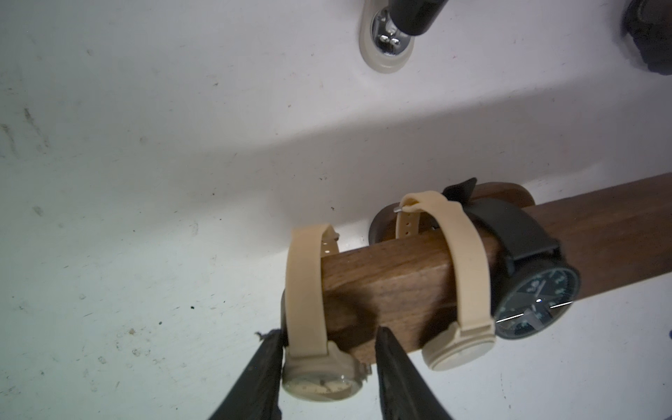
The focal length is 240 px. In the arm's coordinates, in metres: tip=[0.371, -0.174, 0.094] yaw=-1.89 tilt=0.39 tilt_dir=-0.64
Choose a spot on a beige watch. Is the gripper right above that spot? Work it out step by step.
Beige watch: at (319, 382)
Going straight down, the gripper lands at: (332, 340)
Gap right in the image: about -0.006 m
Gap up in the image: about -0.006 m
Image right, in the arm's axes = (cos(yaw), sin(yaw)) = (cos(-1.89), sin(-1.89)) = (-0.314, -0.949)
Image up, in the arm's axes = (-sin(yaw), cos(yaw)) = (0.949, -0.314)
Move = gap right * image right + gap up * image up = -0.006 * (-0.314, -0.949) + (-0.006) * (0.949, -0.314) = (-0.004, 0.008) m
Target = tip + move = (0.371, -0.174) + (-0.004, 0.008) = (0.367, -0.166) m
Length of the move = sqrt((-0.004)^2 + 0.008^2) = 0.009 m
Lined up (within 0.02 m)? 0.009 < 0.02, so yes
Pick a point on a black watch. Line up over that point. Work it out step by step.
Black watch: at (534, 298)
Going straight down, the gripper lands at: (332, 340)
Gap right in the image: about 0.083 m
Gap up in the image: about 0.015 m
Image right, in the arm's axes = (cos(yaw), sin(yaw)) = (cos(-1.89), sin(-1.89)) = (-0.314, -0.949)
Image up, in the arm's axes = (-sin(yaw), cos(yaw)) = (0.949, -0.314)
Move = gap right * image right + gap up * image up = 0.083 * (-0.314, -0.949) + 0.015 * (0.949, -0.314) = (-0.012, -0.083) m
Target = tip + move = (0.371, -0.174) + (-0.012, -0.083) = (0.359, -0.257) m
Length of the move = sqrt((-0.012)^2 + (-0.083)^2) = 0.084 m
Lined up to begin with (within 0.02 m)? 0.084 >= 0.02, so no
